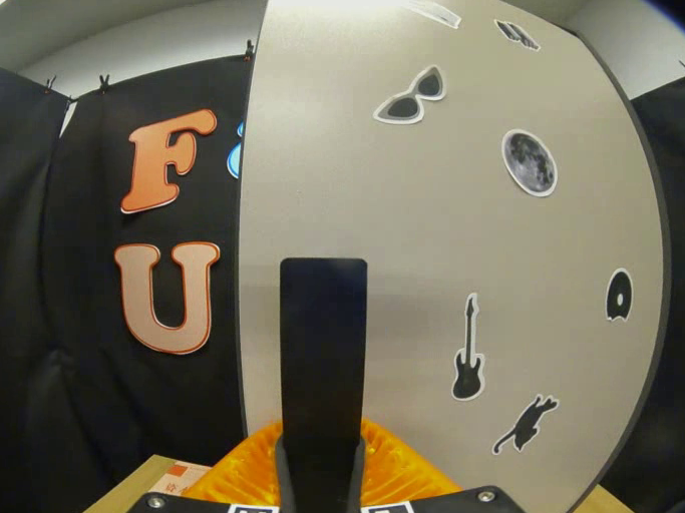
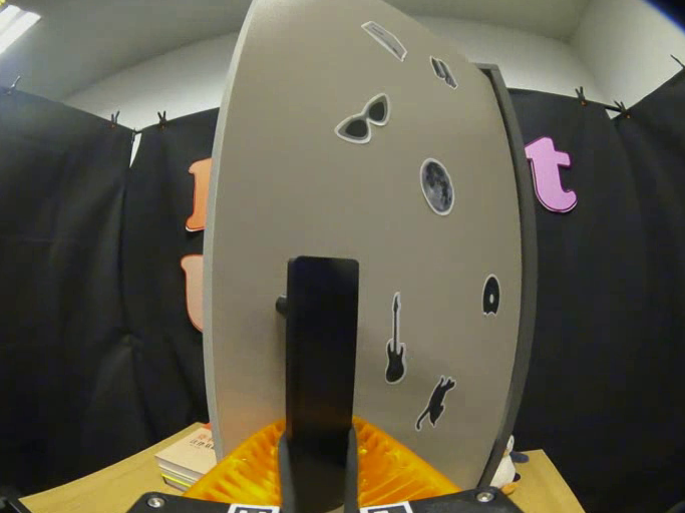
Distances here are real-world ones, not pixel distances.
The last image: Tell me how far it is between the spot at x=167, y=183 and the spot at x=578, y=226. 133.4 cm
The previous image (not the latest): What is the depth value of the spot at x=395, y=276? 16.7 cm
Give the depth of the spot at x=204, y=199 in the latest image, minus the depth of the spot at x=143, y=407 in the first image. 36.8 cm
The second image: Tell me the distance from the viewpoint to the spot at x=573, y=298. 74.4 cm
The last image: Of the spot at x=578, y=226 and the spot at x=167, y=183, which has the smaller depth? the spot at x=578, y=226
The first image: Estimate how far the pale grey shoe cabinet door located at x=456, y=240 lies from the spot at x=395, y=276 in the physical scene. 4.1 cm
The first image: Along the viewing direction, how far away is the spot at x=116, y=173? 68.4 cm
